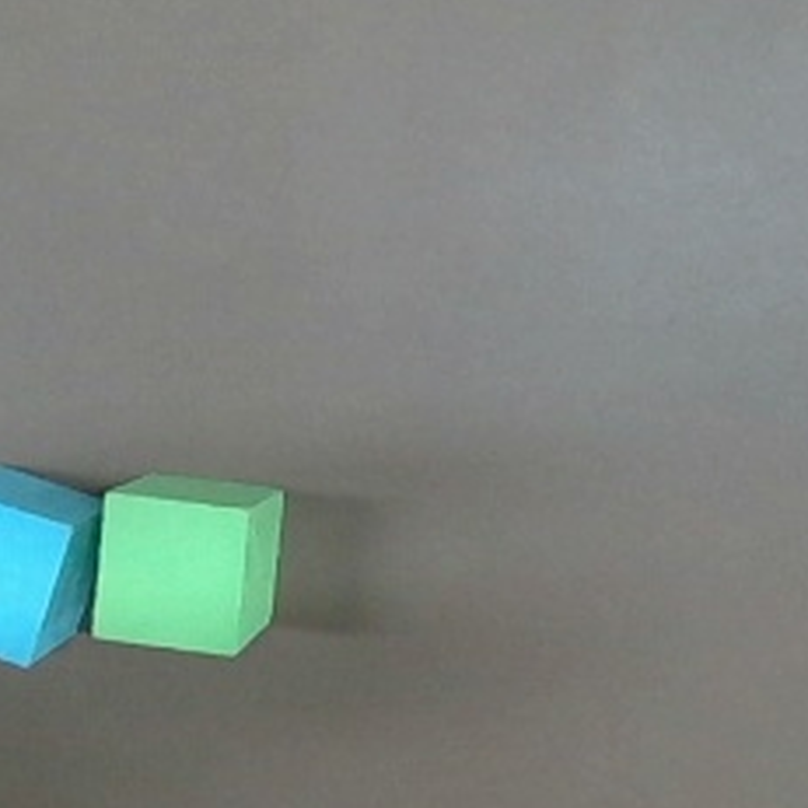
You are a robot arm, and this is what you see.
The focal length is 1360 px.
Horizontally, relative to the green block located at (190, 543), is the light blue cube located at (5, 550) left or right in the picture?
left

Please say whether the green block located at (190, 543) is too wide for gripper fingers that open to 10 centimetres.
no

